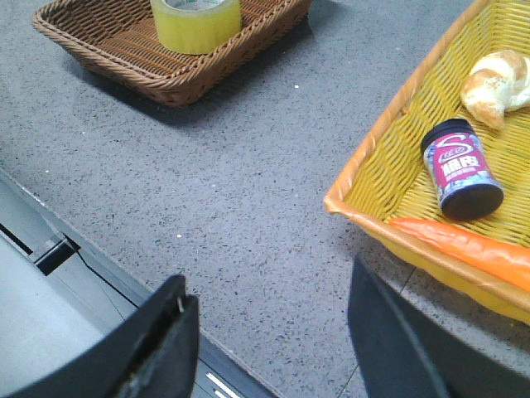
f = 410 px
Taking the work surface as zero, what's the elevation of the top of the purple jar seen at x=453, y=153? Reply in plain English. Its top is 5.7 centimeters up.
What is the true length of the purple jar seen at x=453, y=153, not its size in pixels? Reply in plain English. It comes to about 8.6 centimeters.
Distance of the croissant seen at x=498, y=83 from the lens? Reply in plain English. Estimated at 40.1 centimeters.
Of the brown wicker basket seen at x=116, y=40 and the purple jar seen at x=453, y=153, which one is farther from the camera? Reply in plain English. The more distant is the brown wicker basket.
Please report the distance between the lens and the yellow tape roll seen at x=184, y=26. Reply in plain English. Estimated at 48.8 centimeters.
